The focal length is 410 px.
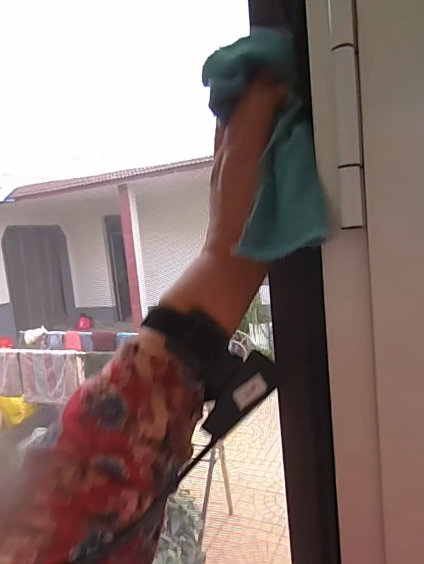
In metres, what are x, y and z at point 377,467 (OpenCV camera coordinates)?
(0.115, 0.129, 0.287)

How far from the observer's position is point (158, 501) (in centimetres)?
25.7

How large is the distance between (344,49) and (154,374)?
0.755 ft

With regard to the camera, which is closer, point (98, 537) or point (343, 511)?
point (98, 537)

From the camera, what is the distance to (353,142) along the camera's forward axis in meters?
0.26

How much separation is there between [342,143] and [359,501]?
0.820ft

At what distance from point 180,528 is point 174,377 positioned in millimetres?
1723

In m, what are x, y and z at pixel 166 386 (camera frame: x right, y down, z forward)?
(-0.028, 0.065, 0.258)

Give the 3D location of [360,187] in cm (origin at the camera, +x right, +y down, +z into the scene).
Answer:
(9.4, -6.0, 26.1)

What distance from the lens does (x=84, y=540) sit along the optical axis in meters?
0.22

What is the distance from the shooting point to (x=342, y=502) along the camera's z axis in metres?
0.31

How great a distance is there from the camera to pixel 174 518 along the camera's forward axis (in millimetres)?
1696

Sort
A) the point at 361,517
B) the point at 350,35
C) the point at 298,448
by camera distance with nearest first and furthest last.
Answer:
the point at 350,35 → the point at 361,517 → the point at 298,448

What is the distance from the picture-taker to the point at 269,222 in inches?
11.08

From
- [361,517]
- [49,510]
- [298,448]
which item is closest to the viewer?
[49,510]

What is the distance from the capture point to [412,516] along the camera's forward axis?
28.1cm

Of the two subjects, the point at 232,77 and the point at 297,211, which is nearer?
the point at 297,211

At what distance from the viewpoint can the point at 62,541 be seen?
21.5cm

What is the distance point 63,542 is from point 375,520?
0.21m

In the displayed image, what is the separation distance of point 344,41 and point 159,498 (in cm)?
30.2

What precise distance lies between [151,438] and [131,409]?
0.069 ft

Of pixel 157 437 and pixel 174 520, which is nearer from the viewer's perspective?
pixel 157 437

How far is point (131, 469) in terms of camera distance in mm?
236
